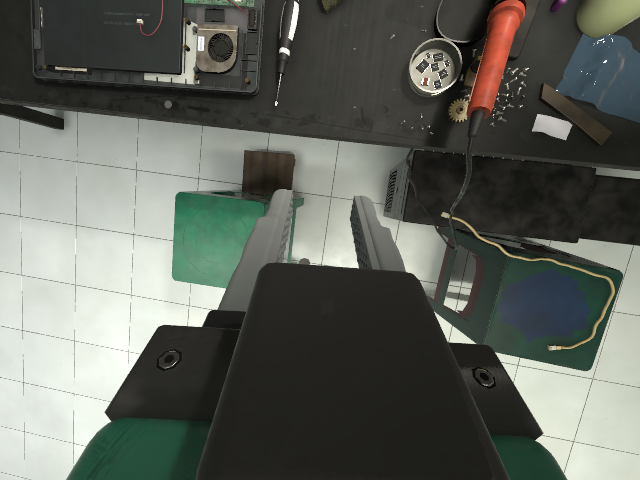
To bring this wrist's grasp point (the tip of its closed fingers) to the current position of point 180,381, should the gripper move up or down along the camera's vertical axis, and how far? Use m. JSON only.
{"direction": "down", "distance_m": 0.050}

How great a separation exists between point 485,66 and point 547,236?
0.60 metres

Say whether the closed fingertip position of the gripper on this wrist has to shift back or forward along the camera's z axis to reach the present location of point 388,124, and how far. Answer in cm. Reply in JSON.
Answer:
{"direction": "forward", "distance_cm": 20.2}

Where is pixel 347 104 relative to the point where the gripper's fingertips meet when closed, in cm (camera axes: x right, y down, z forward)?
(3.7, -16.7, 20.4)

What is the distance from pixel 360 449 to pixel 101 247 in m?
1.64

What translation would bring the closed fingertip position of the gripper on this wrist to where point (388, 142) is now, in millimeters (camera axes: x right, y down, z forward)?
(94, -114, 205)

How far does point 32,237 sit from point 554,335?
83.99 inches

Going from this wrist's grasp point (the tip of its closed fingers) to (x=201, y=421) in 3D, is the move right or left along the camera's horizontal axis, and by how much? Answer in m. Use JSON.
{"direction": "left", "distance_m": 0.022}

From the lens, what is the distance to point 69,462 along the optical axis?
1468 millimetres

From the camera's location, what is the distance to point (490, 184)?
2.230 ft

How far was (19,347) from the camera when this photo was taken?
1.41 m

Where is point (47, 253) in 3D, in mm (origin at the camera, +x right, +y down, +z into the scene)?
(-1350, 67, 1320)

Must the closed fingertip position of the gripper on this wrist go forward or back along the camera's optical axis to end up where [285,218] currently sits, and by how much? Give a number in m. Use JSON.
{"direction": "back", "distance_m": 0.036}

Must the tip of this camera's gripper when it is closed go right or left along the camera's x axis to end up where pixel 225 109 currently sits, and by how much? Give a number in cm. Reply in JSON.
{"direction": "left", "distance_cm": 14.0}

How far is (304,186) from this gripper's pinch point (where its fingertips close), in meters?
1.00

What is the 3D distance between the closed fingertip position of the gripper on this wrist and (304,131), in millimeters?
254

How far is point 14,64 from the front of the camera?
1.362 ft

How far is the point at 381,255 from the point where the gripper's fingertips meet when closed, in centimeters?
6.8

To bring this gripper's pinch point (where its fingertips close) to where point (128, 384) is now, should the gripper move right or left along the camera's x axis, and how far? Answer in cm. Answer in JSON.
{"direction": "left", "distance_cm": 3.8}

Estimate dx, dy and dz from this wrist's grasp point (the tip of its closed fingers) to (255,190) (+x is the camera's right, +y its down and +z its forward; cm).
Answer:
(-27.0, -18.4, 94.4)
